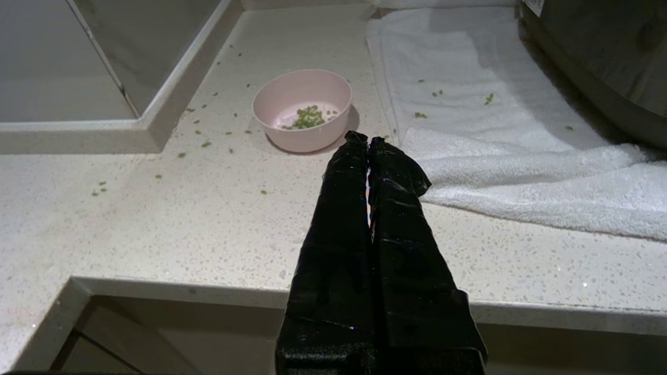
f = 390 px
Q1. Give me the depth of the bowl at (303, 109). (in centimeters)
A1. 50.5 cm from the camera.

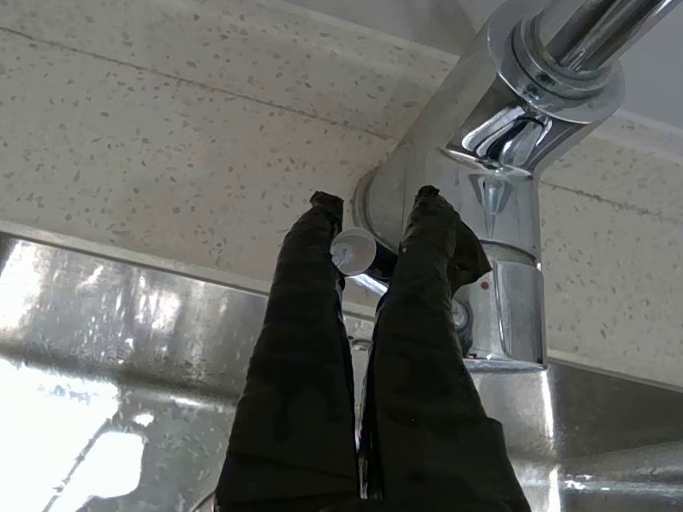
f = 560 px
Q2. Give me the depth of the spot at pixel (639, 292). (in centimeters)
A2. 25.3 cm from the camera.

